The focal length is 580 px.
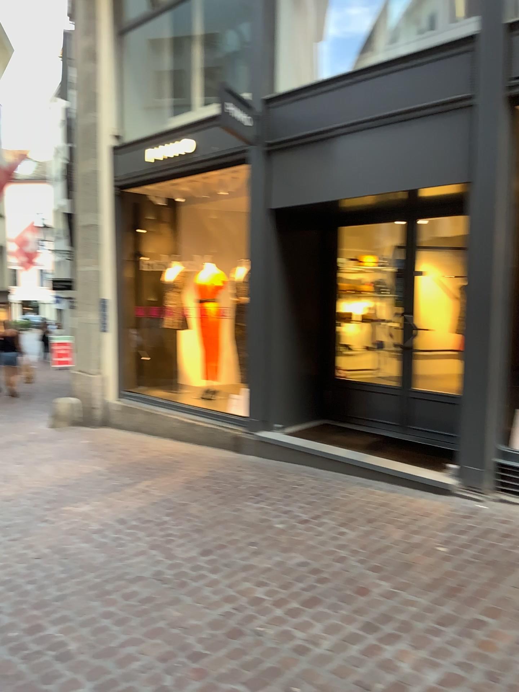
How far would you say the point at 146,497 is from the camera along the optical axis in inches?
175

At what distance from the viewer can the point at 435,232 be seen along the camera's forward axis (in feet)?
14.2

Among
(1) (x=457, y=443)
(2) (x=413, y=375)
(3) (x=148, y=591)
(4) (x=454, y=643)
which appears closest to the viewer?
(4) (x=454, y=643)

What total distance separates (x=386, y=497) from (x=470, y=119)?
9.07ft

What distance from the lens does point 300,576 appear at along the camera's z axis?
3.05m

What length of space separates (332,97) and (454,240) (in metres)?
1.72

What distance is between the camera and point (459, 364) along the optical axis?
4160mm

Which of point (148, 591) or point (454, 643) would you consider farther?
point (148, 591)

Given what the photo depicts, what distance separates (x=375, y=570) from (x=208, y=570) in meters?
0.91

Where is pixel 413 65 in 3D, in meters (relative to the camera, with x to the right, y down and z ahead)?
(1.18, -2.08, 4.37)

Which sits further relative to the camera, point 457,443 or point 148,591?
point 457,443

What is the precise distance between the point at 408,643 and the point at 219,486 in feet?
8.08

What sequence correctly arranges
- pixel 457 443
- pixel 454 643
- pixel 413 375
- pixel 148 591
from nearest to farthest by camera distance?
pixel 454 643
pixel 148 591
pixel 457 443
pixel 413 375

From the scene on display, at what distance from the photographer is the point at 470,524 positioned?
3.63 metres

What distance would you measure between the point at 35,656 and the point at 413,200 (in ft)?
12.6

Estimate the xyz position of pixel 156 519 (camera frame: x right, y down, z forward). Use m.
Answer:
(-0.70, 1.25, 3.99)

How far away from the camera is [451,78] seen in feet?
13.6

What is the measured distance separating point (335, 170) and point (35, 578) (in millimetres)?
3807

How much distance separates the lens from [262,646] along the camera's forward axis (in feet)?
8.02

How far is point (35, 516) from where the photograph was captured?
163 inches

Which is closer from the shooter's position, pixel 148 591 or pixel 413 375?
pixel 148 591

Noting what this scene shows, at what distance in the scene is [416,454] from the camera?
188 inches

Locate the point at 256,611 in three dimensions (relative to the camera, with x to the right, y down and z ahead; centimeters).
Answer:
(-1, 129, 272)
